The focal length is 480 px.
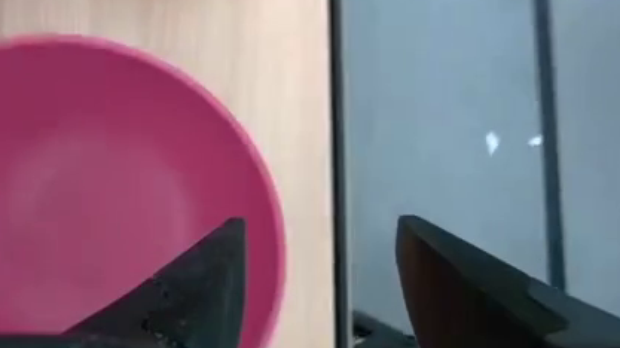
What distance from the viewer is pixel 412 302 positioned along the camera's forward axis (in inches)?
3.88

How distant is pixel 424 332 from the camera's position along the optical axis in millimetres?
94

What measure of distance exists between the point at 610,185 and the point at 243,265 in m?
1.846

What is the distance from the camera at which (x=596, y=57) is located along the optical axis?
1.655 meters

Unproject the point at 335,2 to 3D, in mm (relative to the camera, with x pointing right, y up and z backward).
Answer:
(17, 121, -334)

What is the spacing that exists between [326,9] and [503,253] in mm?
1330

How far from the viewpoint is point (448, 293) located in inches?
3.28

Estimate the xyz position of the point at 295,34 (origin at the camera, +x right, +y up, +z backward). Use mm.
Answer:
(-10, 90, -308)

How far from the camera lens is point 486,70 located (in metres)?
1.486

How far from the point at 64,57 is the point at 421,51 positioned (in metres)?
1.332

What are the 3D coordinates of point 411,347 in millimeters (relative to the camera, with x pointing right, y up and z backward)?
(142, -246, -707)

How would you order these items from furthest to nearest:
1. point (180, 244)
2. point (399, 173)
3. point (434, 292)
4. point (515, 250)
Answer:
1. point (515, 250)
2. point (399, 173)
3. point (180, 244)
4. point (434, 292)

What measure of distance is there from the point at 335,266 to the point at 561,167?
1.462 metres

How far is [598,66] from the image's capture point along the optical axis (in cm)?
165.6

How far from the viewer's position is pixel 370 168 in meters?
1.323

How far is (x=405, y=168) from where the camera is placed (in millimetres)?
1364

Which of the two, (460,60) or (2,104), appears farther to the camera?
(460,60)

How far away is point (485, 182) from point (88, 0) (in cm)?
136.8

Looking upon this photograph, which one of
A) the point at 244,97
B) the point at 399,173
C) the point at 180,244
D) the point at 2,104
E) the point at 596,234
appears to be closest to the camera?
the point at 2,104

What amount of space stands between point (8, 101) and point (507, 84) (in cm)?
154.0

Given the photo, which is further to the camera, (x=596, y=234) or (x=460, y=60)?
(x=596, y=234)

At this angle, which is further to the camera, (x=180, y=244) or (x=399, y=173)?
(x=399, y=173)

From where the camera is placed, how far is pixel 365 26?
133.8cm
